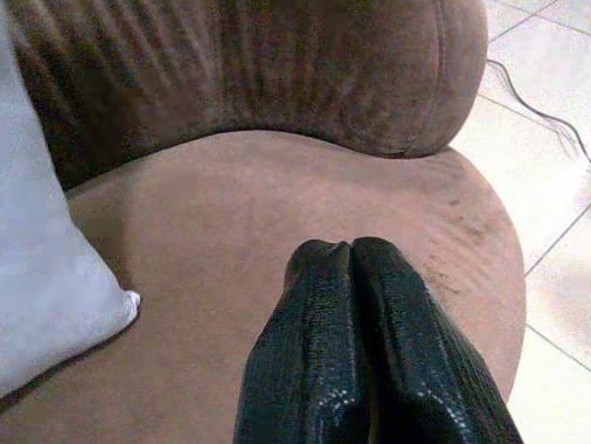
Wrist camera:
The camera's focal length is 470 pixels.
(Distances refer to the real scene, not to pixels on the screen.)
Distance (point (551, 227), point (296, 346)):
108.4 cm
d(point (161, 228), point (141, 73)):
18.9 cm
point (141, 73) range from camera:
55.6 cm
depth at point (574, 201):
104.0 cm
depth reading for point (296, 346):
6.3 cm
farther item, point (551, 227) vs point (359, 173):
point (551, 227)
